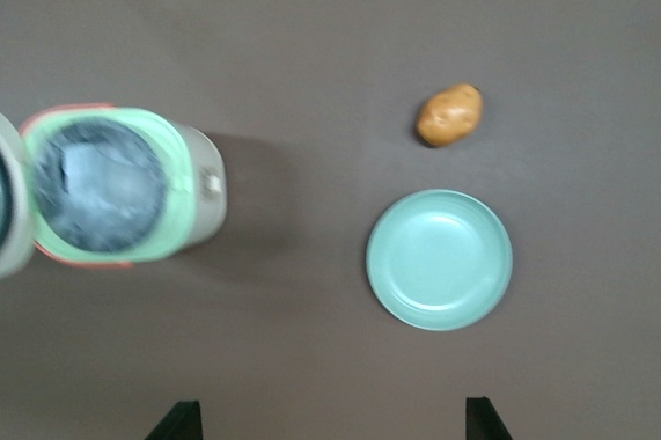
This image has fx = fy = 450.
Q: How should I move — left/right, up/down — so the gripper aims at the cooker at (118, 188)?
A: 24.6 cm left and 6.8 cm up
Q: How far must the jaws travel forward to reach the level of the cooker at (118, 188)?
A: 30.9 cm
